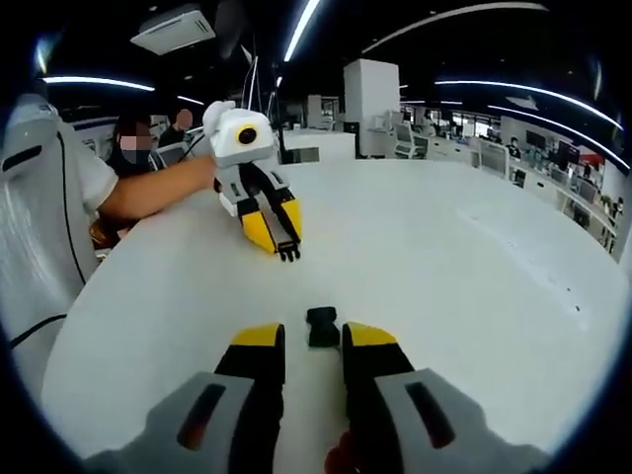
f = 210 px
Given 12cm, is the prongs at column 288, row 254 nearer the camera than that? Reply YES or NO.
NO
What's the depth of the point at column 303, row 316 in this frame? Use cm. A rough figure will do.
15cm
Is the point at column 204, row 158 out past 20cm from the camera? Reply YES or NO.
YES
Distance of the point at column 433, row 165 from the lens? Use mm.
616mm
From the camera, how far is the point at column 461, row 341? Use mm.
108mm
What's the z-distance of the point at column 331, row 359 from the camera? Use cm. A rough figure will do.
11cm
